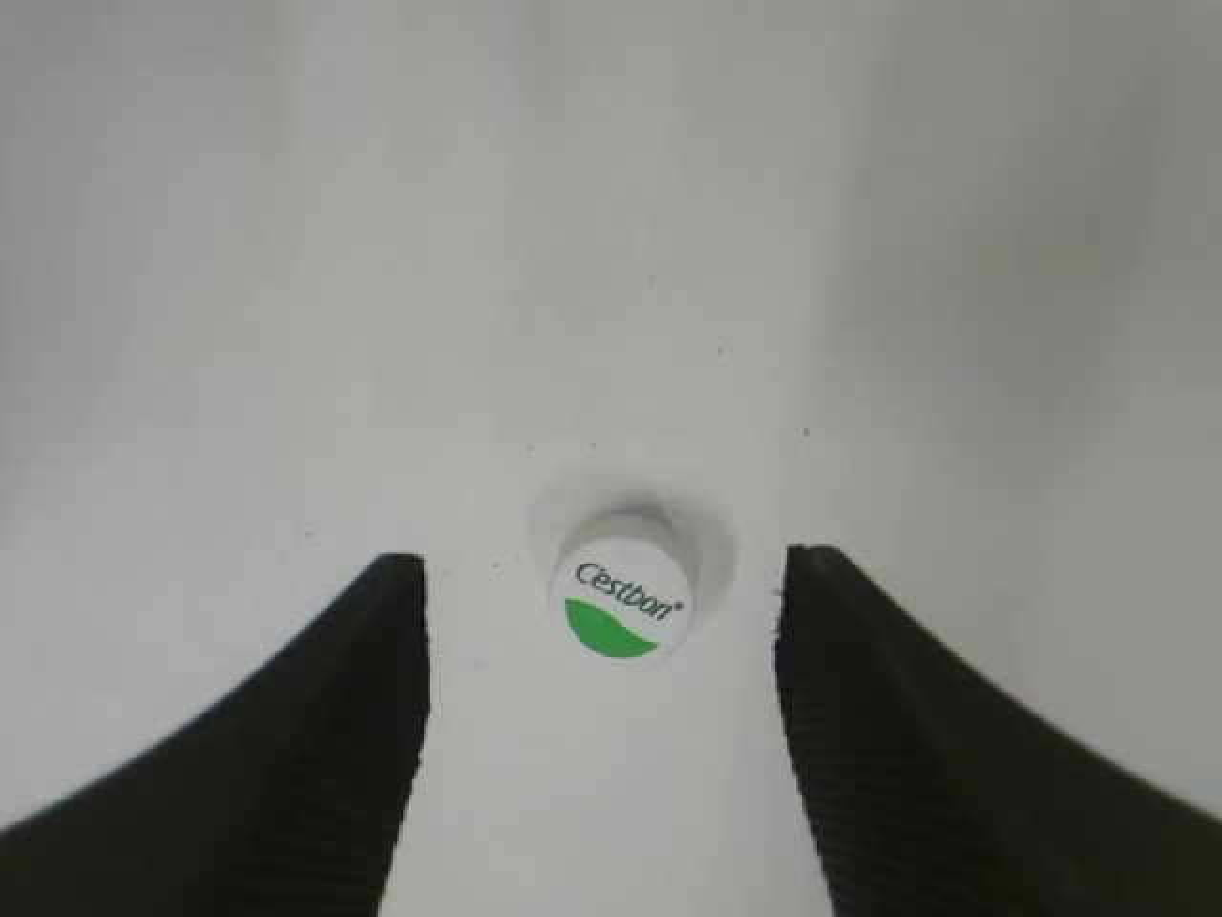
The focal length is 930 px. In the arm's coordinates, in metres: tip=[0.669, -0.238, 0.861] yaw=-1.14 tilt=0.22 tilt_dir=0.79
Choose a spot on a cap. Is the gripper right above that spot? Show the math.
Cap: at (623, 604)
Spot straight below the gripper: (618, 534)
Offset right in the image ≈ 0.001 m
Offset up in the image ≈ -0.012 m
Image right, in the arm's axes = (cos(yaw), sin(yaw)) = (cos(-1.14), sin(-1.14)) = (0.418, -0.909)
Image up, in the arm's axes = (-sin(yaw), cos(yaw)) = (0.909, 0.418)
Move = offset right × image right + offset up × image up = 0.001 × (0.418, -0.909) + (-0.012) × (0.909, 0.418) = (-0.010, -0.006) m
Target = tip + move = (0.669, -0.238) + (-0.010, -0.006) = (0.659, -0.244) m
Length of the move = √((-0.010)² + (-0.006)²) = 0.012 m
Lined up (within 0.02 m)? 0.012 < 0.02, so yes
